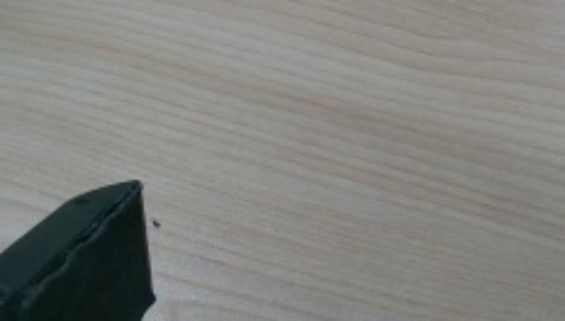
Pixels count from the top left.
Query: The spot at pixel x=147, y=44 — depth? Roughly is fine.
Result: About 19 centimetres.
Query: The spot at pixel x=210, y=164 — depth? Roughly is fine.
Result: About 16 centimetres.
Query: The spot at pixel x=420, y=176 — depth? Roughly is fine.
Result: About 16 centimetres.
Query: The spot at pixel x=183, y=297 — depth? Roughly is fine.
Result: About 14 centimetres.
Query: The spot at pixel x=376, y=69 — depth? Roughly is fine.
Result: About 18 centimetres.
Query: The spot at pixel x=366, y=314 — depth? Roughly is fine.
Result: About 13 centimetres.
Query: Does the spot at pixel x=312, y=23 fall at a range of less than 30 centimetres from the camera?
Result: Yes.
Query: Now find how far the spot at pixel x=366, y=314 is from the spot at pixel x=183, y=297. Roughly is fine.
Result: About 5 centimetres.
